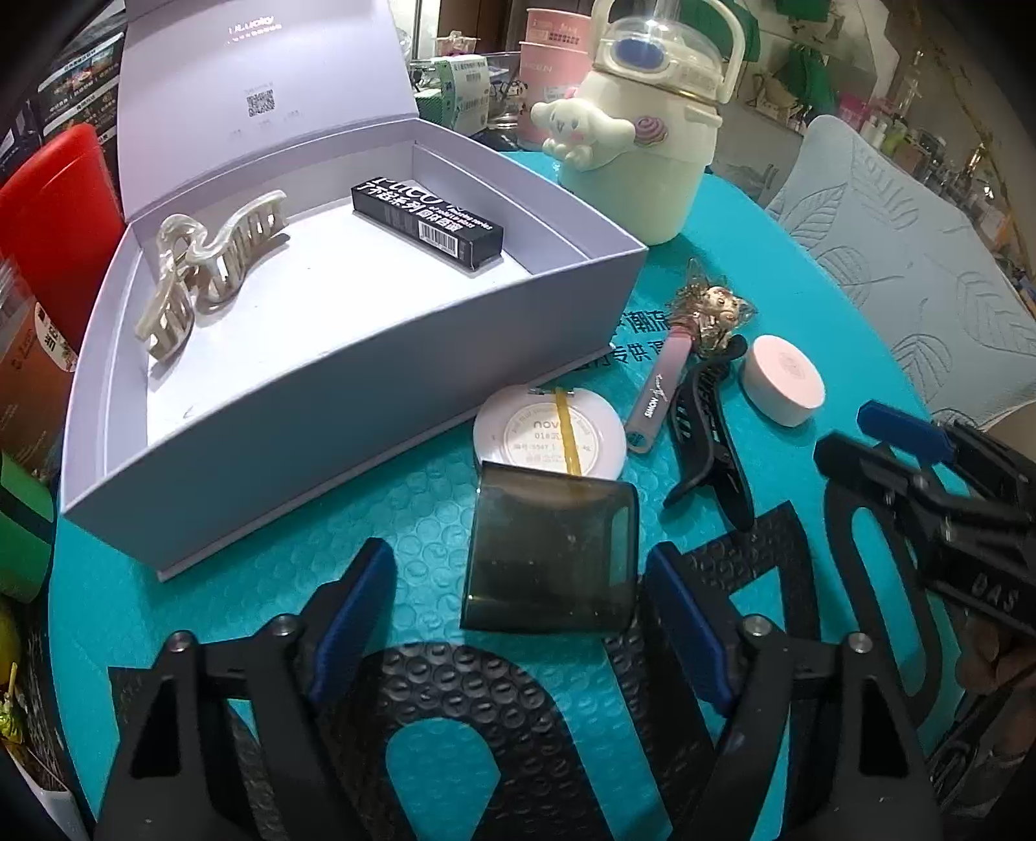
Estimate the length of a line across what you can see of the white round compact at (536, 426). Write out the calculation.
True span ≈ 5.4 cm
Edges: (475, 419), (624, 438)
Span in pixels = √((624 − 475)² + (438 − 419)²) = 150 px
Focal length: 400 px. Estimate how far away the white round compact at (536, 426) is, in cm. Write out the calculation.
Distance from the camera = focal length × true span / span in pixels = 400 × 5.4 / 150 = 14.4 cm
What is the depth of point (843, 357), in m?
0.22
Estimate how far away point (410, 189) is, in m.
0.21
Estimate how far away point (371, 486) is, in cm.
13.1
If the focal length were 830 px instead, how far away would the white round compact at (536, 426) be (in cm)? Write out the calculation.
Distance from the camera = focal length × true span / span in pixels = 830 × 5.4 / 150 = 29.9 cm
